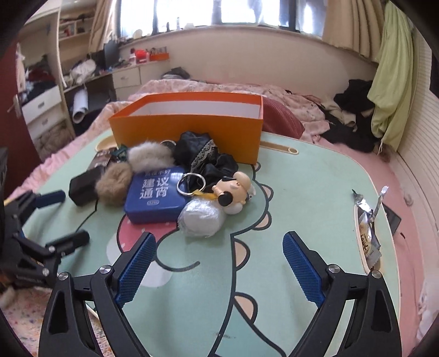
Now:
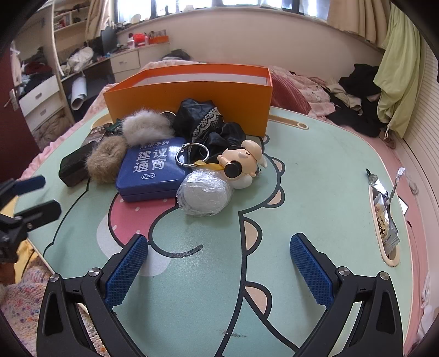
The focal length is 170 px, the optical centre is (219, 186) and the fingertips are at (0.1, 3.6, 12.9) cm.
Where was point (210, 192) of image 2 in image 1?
[205, 219]
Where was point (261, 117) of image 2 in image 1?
[253, 147]
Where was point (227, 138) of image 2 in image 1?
[221, 169]
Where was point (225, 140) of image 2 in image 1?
[220, 171]
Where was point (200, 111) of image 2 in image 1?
[197, 144]
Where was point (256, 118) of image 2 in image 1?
[249, 148]
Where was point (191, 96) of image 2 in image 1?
[189, 127]
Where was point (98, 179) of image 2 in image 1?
[106, 201]
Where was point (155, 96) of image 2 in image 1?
[156, 125]
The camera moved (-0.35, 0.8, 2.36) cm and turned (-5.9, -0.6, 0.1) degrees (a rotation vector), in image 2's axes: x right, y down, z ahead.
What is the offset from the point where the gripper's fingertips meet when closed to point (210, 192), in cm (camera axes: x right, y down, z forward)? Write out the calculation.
In image 1: (205, 219)
Lens distortion: small
With the camera's turn undone = (205, 219) rotated by (5.9, 0.6, -0.1) degrees = (207, 201)
Shift in y = 201 − 192 = 9 px, too small to triangulate
Estimated depth ≈ 11.3 cm
Right of the camera = (x − centre x) × depth / focal length = (210 − 219) × 11.3 / 170 = -0.6 cm
Down from the camera = (y − centre y) × depth / focal length = (192 − 186) × 11.3 / 170 = 0.4 cm
From the fingertips = (right, down, depth) − fingertips = (-0.6, 0.4, 11.3) − (0.1, 3.6, 12.9) = (-0.7, -3.2, -1.6) cm
Between the fingers? no
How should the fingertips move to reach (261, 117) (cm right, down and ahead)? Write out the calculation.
In image 1: (253, 147)
Lens distortion: too large to triangulate
Estimated depth ≈ 18.0 cm
Right of the camera ≈ 4.8 cm
Down from the camera ≈ -8.0 cm
From the fingertips = (right, down, depth) − fingertips = (4.8, -8.0, 18.0) − (0.1, 3.6, 12.9) = (4.7, -11.6, 5.1) cm
Between the fingers? no
